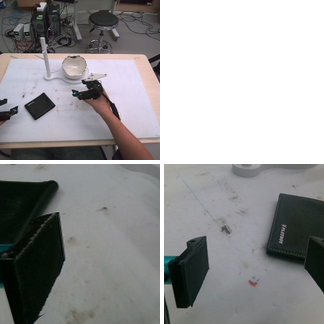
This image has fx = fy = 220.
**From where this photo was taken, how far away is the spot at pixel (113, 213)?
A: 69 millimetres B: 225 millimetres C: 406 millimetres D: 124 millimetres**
B

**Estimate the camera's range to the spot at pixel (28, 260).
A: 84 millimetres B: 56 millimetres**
A

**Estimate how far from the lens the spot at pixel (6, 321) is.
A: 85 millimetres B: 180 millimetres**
B

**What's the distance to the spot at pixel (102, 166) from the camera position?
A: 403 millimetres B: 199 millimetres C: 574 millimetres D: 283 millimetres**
D

